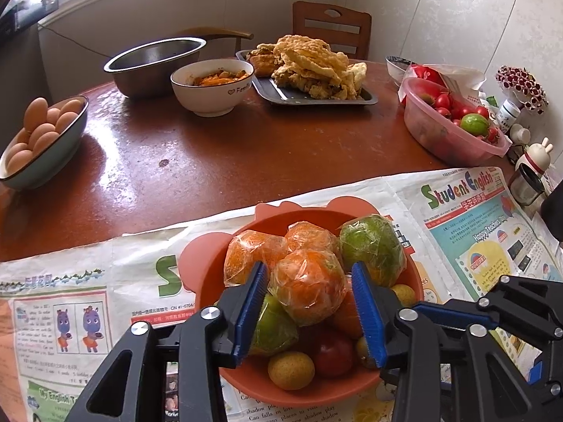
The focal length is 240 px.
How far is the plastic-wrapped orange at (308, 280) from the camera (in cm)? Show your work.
Real span ≈ 3.8 cm
Opposite edges: (287, 255), (334, 311)
Span in pixels = √((334 − 287)² + (311 − 255)²) = 73 px
Distance from the camera = focal length × real span ÷ span in pixels = 240 × 3.8 ÷ 73 = 12.5 cm
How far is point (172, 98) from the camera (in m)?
0.32
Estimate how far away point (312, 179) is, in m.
0.25
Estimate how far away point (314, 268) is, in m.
0.12
